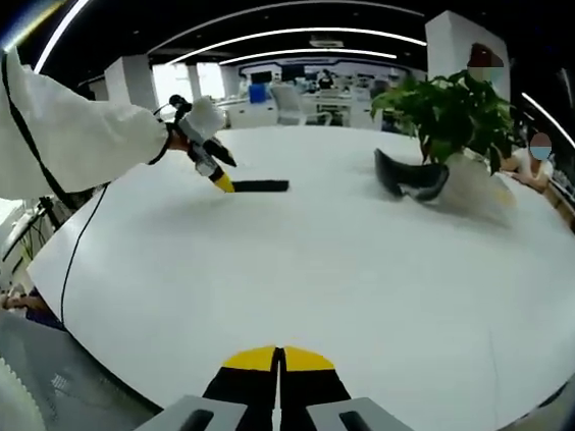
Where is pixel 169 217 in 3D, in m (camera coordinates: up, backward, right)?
(0.001, -0.412, -0.251)

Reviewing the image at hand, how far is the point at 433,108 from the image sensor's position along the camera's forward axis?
12.74 inches

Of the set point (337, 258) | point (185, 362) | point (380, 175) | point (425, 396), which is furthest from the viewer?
point (380, 175)

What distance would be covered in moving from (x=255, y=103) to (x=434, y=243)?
10.489 ft

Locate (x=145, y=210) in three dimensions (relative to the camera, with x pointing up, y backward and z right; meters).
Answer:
(0.023, -0.455, -0.354)

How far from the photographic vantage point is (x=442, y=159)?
0.357 metres

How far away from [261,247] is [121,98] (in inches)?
161.37

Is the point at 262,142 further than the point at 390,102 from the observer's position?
Yes

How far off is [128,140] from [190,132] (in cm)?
11.7

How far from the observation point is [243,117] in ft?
8.531

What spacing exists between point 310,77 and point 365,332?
18.050 ft

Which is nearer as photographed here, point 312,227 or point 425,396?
point 425,396

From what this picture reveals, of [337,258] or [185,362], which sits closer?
[185,362]

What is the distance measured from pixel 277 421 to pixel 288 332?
0.320ft

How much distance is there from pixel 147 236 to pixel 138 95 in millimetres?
4071

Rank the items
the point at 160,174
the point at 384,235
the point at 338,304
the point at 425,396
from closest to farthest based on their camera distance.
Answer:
the point at 425,396 → the point at 338,304 → the point at 384,235 → the point at 160,174

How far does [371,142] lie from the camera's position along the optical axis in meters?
0.777

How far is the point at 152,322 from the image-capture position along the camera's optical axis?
210mm

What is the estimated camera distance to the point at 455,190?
1.203ft

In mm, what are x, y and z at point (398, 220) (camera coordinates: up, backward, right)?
(-4, -354, 200)

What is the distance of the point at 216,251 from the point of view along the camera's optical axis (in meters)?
0.316

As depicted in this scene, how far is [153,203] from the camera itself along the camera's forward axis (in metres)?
0.480

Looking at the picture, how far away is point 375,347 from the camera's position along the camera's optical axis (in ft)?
0.586
